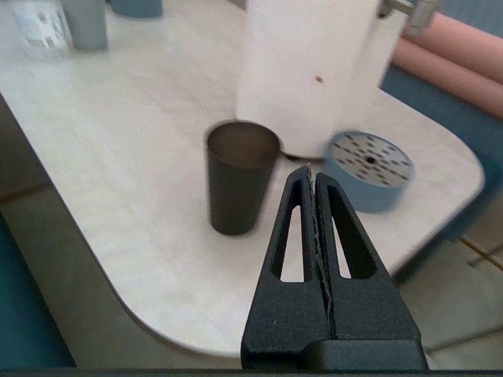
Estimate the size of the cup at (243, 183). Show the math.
Real size ≈ 12.4 cm
Edges: (243, 121), (243, 233)
Size in pixels = 233 - 121 = 112 px
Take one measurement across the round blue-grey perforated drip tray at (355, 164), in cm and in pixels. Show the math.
Real size ≈ 11.6 cm
Edges: (328, 147), (401, 194)
Size in pixels = sqrt((401 - 328)^2 + (194 - 147)^2) = 87 px
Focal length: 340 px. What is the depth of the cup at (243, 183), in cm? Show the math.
Distance from the camera = focal length * real size / size in pixels = 340 * 12.4 / 112 = 37.6 cm
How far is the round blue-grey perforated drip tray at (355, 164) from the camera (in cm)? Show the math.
Distance from the camera = focal length * real size / size in pixels = 340 * 11.6 / 87 = 45.3 cm
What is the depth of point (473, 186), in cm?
55.6
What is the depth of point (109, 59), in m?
0.646
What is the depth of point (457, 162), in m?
0.601
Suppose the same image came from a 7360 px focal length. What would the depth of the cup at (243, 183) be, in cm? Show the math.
Distance from the camera = focal length * real size / size in pixels = 7360 * 12.4 / 112 = 814.9 cm
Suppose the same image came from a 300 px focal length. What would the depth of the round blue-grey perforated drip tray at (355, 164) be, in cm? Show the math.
Distance from the camera = focal length * real size / size in pixels = 300 * 11.6 / 87 = 40.0 cm
